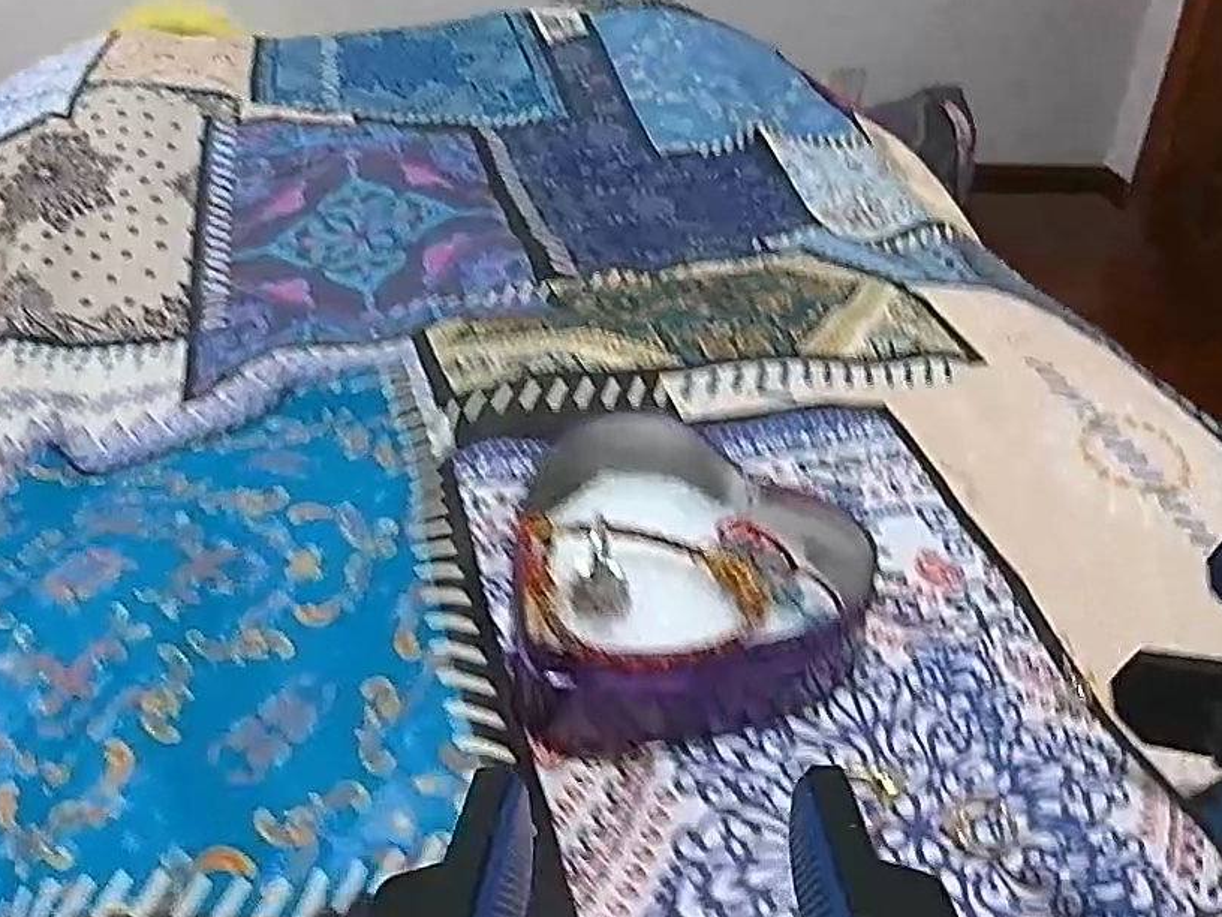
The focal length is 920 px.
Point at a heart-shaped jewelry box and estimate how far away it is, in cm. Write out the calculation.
Pixel: (682, 603)
Opposite edges: (514, 580), (872, 589)
Span in the image = √((872 − 514)² + (589 − 580)²) = 358 px
Actual span ≈ 9.4 cm
Distance from the camera = focal length × actual span ÷ span in the image = 920 × 9.4 ÷ 358 = 24.2 cm
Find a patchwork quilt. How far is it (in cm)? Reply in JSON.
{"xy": [150, 670], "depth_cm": 23.4}
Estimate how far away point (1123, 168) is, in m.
1.964
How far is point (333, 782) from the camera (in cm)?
22.4
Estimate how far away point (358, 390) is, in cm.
35.6
